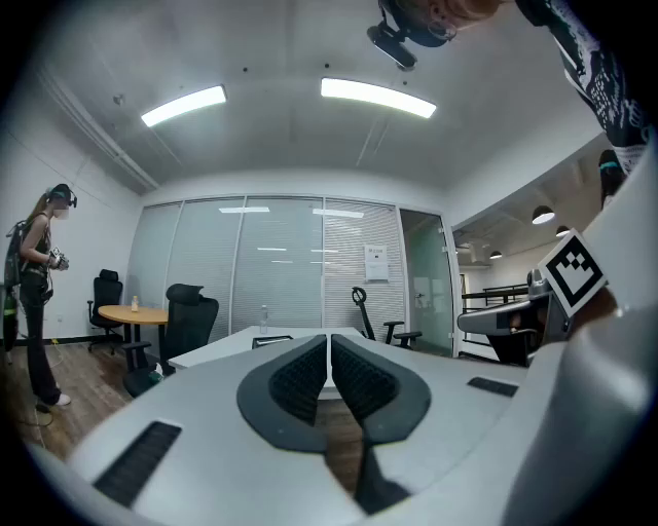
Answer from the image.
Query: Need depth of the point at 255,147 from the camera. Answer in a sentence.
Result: The point at 255,147 sits about 2.1 m away.
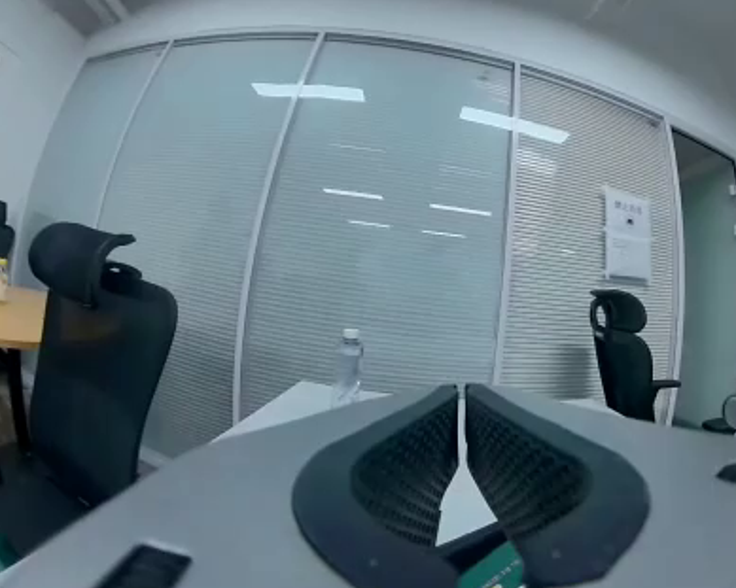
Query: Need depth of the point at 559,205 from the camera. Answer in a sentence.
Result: The point at 559,205 sits about 1.1 m away.
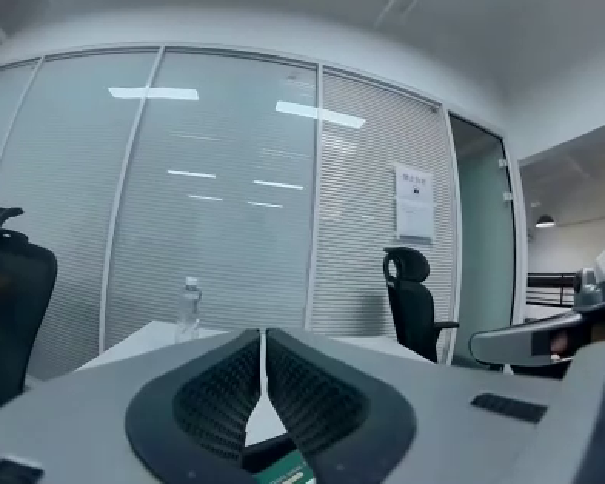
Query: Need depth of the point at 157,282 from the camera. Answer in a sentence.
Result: The point at 157,282 sits about 1.0 m away.
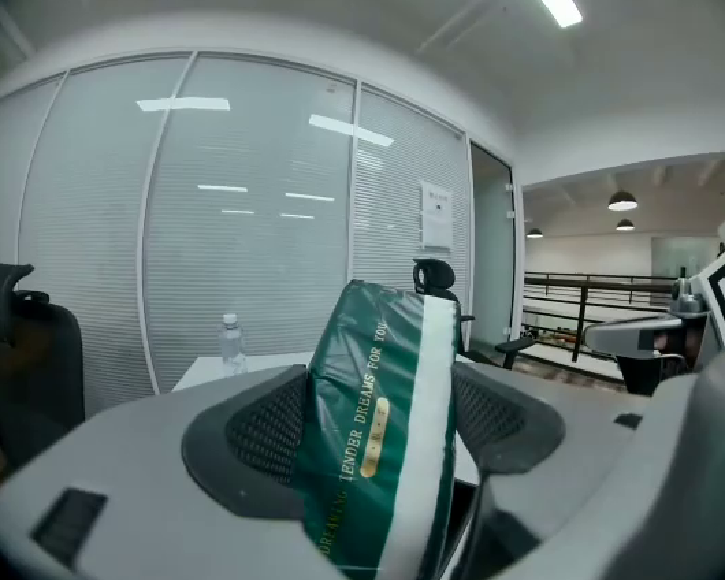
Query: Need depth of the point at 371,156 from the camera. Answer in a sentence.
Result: The point at 371,156 sits about 1.1 m away.
